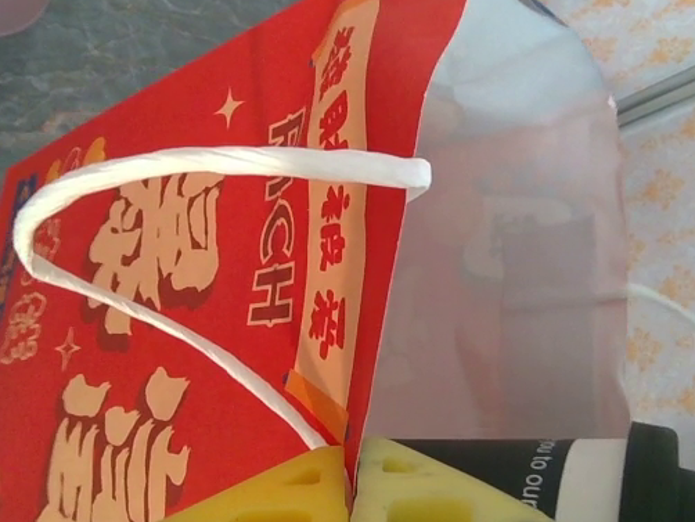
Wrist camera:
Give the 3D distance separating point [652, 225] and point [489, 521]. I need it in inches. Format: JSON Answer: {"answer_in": 31.2}
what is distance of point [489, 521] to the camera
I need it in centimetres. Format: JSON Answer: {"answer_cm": 6.4}
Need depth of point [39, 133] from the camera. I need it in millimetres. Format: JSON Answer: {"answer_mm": 340}
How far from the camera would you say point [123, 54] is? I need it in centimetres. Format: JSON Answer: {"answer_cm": 38.9}
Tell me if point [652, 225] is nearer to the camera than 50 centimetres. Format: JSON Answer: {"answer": false}
